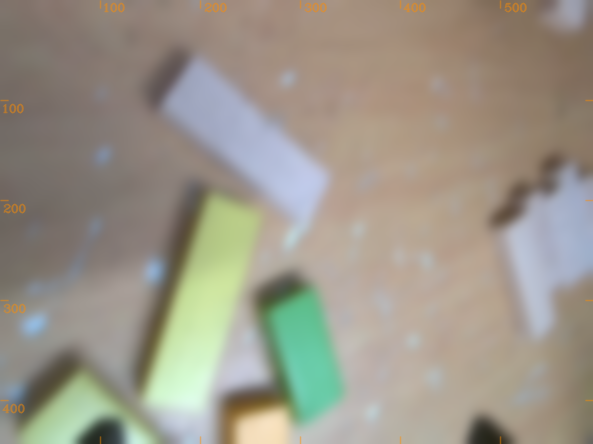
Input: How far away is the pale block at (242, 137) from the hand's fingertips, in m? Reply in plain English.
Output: Right now, the pale block at (242, 137) is 0.13 metres from the gripper tips.
